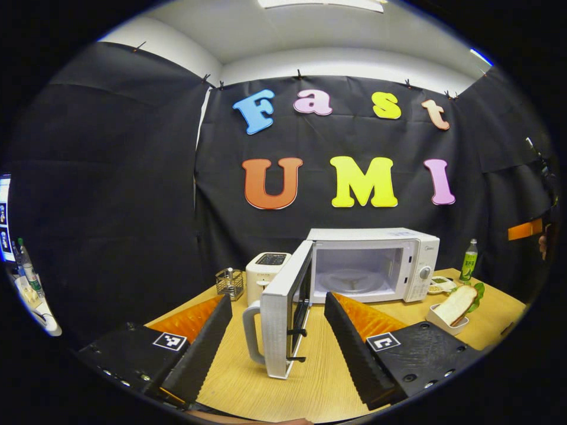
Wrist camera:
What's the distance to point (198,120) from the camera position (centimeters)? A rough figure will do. 87 centimeters.
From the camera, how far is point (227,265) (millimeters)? 922 millimeters.
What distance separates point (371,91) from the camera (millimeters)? 835 millimeters.
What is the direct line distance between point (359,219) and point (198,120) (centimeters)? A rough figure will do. 105 centimeters.
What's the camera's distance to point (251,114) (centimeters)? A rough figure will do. 93 centimeters.
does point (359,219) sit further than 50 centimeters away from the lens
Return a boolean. True
